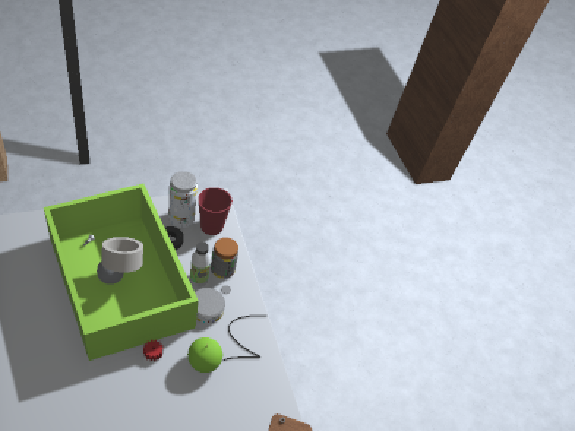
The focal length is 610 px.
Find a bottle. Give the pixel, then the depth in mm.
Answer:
[201,265], 1428 mm

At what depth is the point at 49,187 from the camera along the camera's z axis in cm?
263.7

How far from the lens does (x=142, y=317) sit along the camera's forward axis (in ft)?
4.18

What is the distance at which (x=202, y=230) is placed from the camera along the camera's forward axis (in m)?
1.61

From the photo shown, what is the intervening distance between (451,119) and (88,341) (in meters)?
1.98

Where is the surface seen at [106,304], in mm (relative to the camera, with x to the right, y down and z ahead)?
(-435, 214, 1409)

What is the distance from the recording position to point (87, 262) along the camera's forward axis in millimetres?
1480

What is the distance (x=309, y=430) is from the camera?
1230mm

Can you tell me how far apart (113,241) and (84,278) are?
0.425 feet

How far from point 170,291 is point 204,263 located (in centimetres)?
12.2

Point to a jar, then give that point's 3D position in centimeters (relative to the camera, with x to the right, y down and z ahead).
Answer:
(182, 199), at (-26.6, -4.1, 151.9)

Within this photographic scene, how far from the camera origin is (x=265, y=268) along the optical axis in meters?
2.55

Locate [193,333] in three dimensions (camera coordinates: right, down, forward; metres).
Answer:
(-0.220, 0.279, 1.406)

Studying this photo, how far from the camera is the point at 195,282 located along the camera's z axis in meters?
1.48

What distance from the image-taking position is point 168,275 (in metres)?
1.48
